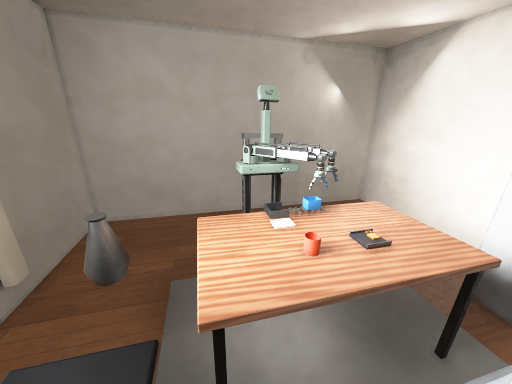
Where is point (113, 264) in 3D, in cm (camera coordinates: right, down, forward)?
(-83.5, 42.5, 125.2)

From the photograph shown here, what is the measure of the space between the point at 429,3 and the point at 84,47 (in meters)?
3.76

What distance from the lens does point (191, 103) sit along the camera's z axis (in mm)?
2987

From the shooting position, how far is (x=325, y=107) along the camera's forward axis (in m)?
3.50

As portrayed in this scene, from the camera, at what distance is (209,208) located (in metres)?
3.55

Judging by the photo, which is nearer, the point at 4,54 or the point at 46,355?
the point at 46,355

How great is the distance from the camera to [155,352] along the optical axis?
35.16 inches

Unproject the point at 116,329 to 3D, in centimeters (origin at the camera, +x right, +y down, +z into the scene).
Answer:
(-104.0, 102.5, 159.2)

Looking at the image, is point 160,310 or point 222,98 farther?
point 222,98

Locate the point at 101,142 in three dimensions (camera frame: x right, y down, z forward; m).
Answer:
(-2.074, -0.665, 2.867)

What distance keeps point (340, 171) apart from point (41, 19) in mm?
4470

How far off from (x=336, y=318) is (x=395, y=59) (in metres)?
3.80

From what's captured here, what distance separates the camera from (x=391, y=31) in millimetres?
2792

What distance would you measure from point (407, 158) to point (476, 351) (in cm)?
252.6

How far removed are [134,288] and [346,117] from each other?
3.82 metres

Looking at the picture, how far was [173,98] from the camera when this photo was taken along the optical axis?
2913mm

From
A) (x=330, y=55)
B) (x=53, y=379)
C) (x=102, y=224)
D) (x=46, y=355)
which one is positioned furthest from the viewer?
(x=330, y=55)

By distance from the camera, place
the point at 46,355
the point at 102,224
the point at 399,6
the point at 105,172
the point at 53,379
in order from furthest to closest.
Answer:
1. the point at 105,172
2. the point at 399,6
3. the point at 46,355
4. the point at 102,224
5. the point at 53,379

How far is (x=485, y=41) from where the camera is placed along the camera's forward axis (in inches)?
90.25

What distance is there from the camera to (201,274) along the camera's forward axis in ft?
3.33

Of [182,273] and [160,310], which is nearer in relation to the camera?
[160,310]

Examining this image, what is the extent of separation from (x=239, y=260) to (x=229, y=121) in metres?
2.53

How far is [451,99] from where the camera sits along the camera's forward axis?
2.63 meters
